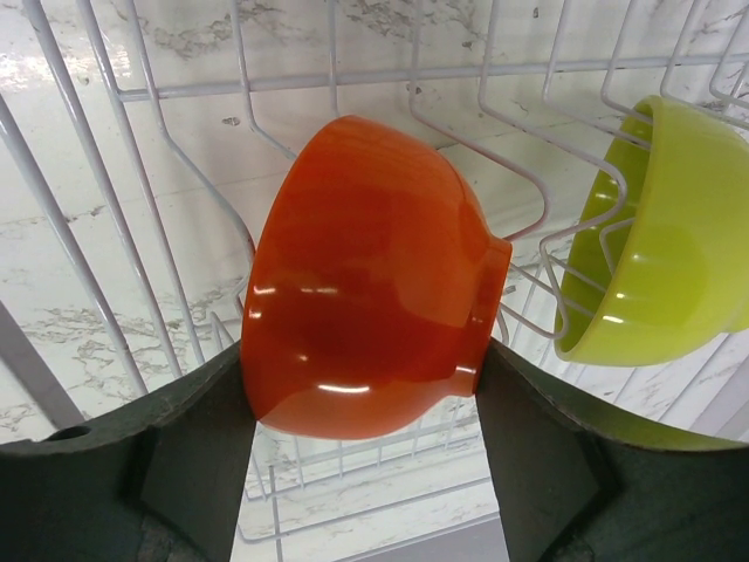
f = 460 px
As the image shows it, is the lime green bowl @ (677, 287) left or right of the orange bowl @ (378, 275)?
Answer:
Right.
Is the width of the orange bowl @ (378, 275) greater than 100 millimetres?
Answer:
No.
